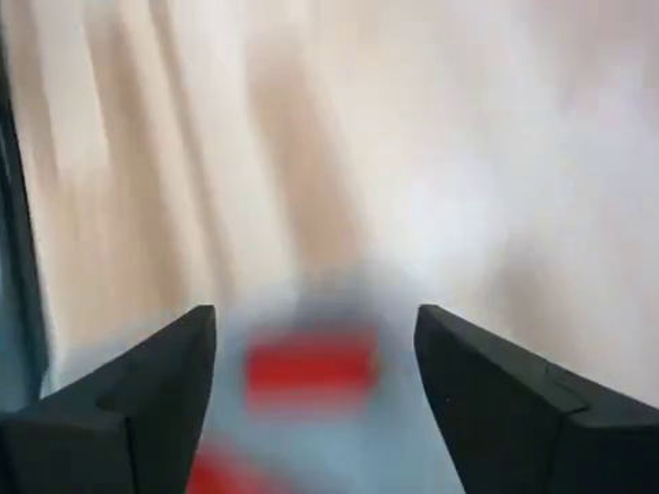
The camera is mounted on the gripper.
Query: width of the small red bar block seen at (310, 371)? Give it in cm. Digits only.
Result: 3.7
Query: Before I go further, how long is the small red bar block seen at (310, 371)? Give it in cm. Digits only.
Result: 6.4
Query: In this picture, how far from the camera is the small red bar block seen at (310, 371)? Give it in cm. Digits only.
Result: 21.8
